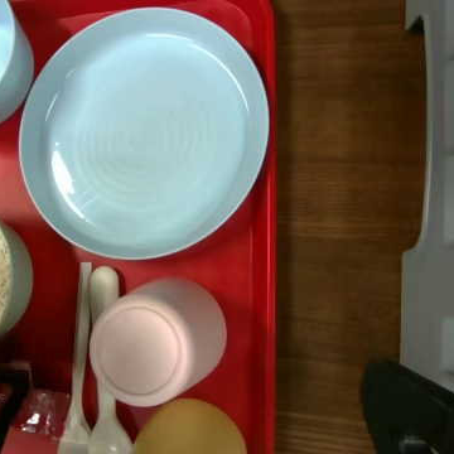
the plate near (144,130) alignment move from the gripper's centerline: Left by 23 millimeters, up by 8 millimeters.
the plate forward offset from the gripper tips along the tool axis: 241 millimeters.
